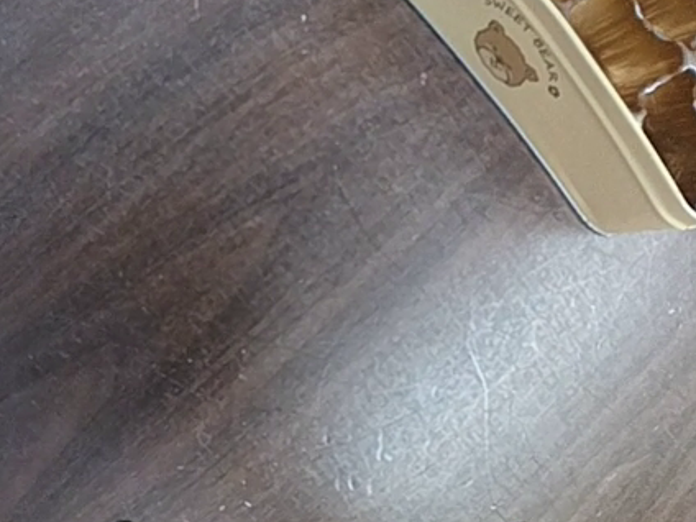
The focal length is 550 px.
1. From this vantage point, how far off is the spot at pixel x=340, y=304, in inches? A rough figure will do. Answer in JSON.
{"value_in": 7}
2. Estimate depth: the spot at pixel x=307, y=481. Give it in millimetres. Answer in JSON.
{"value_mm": 185}
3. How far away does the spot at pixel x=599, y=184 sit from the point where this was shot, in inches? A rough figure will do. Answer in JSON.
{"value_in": 7}
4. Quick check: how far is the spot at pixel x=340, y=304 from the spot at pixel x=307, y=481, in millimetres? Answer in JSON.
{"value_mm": 65}
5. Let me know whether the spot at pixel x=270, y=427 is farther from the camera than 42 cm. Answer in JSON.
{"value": false}
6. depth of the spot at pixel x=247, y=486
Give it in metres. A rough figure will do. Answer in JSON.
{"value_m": 0.18}
